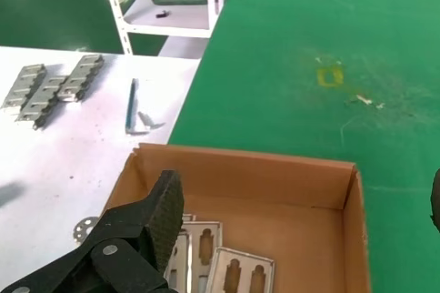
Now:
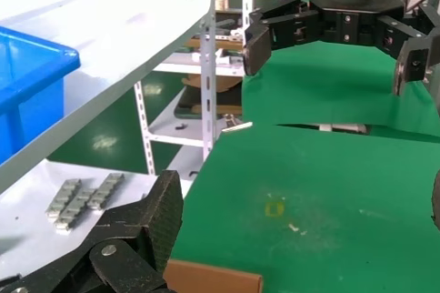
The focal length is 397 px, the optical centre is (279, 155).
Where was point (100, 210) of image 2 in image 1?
[77, 102]
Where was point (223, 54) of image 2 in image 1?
out of view
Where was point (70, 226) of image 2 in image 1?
[38, 124]
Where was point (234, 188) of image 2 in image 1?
[266, 54]
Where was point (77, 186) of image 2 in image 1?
[41, 75]
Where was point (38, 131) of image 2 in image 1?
out of view
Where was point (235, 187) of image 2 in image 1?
[267, 52]
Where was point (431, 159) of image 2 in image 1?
out of view
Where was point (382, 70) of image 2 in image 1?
out of view
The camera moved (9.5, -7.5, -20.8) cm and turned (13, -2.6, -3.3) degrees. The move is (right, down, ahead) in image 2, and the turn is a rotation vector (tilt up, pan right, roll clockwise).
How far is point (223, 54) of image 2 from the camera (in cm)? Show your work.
Match in image 1: out of view, so can't triangulate
Estimated depth: about 157.9 cm
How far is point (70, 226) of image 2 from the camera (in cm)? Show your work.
Match in image 1: (38, 124)
Lens distortion: small
Without the rotation = (38, 124) rotated by (-13, 2.6, 3.3) degrees = (61, 201)
Disparity in y = 201 - 226 = -25 px
Pixels from centre = 201 - 155 = 46 px
Depth = (focal length * move down - pixels from centre * move ahead) / disparity = (397 * (-7.5) - 46 * (-20.8)) / (-25) = (-2977.5 - (-956.8)) / (-25) = -2020.7 / (-25) = 80.8 cm
